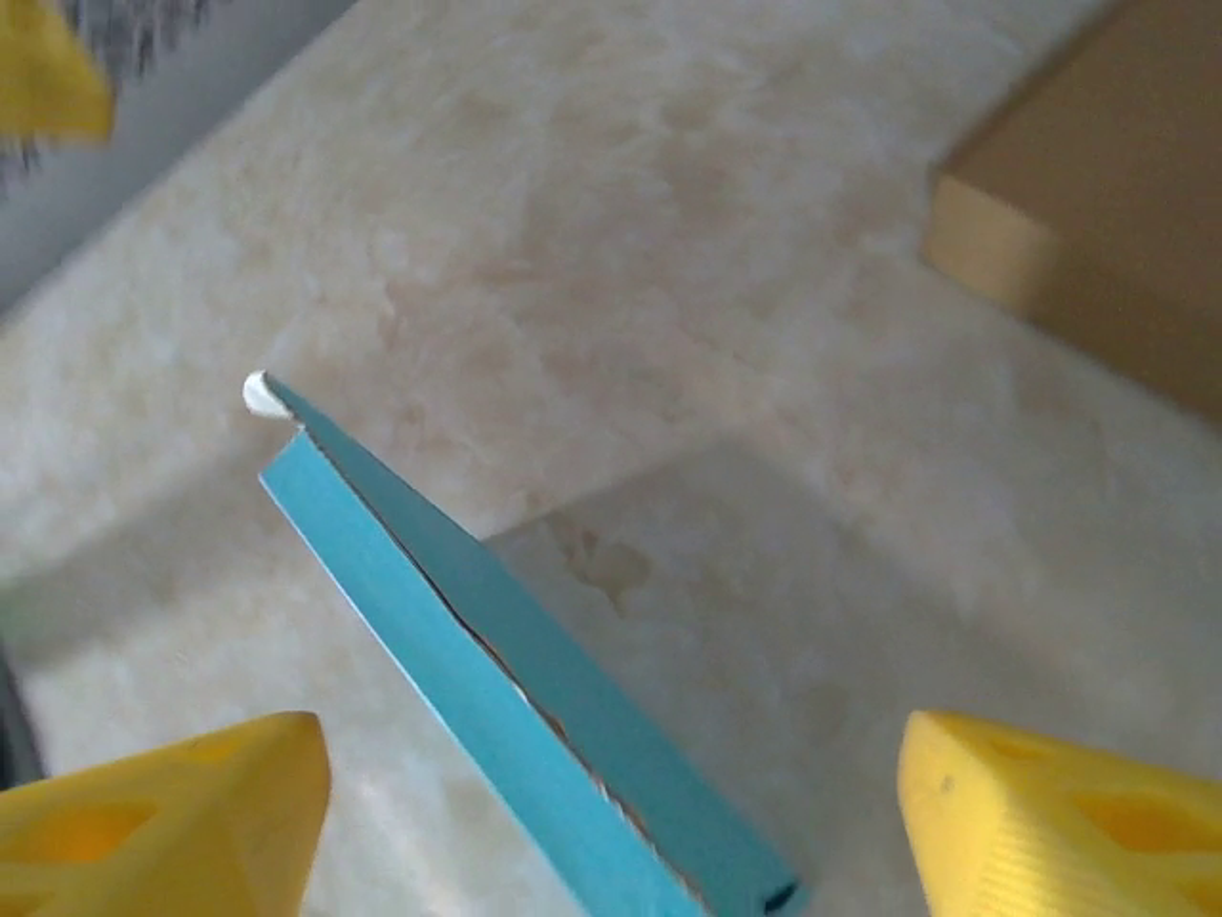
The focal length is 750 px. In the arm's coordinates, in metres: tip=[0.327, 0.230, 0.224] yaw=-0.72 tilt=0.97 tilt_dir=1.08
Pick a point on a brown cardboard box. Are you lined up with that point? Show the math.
Brown cardboard box: pixel (1079, 205)
Spot straight below the gripper: (795, 821)
Error right in the image ≈ 0.137 m
Error up in the image ≈ 0.205 m
Image right, in the arm's axes = (cos(yaw), sin(yaw)) = (cos(-0.72), sin(-0.72)) = (0.752, -0.659)
Image up, in the arm's axes = (-sin(yaw), cos(yaw)) = (0.659, 0.752)
Move = error right × image right + error up × image up = 0.137 × (0.752, -0.659) + 0.205 × (0.659, 0.752) = (0.238, 0.064) m
Goal = tip + move = (0.327, 0.230) + (0.238, 0.064) = (0.565, 0.294) m
Length of the move = √(0.238² + 0.064²) = 0.246 m
Lined up (within 0.02 m)? 0.246 ≥ 0.02, so no
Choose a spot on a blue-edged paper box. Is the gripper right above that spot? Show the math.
Blue-edged paper box: pixel (638, 835)
Spot straight below the gripper: (795, 821)
Error right in the image ≈ -0.020 m
Error up in the image ≈ -0.007 m
Image right, in the arm's axes = (cos(yaw), sin(yaw)) = (cos(-0.72), sin(-0.72)) = (0.752, -0.659)
Image up, in the arm's axes = (-sin(yaw), cos(yaw)) = (0.659, 0.752)
Move = error right × image right + error up × image up = -0.020 × (0.752, -0.659) + (-0.007) × (0.659, 0.752) = (-0.020, 0.008) m
Goal = tip + move = (0.327, 0.230) + (-0.020, 0.008) = (0.307, 0.238) m
Length of the move = √((-0.020)² + 0.008²) = 0.022 m
Lined up (within 0.02 m)? 0.022 ≥ 0.02, so no
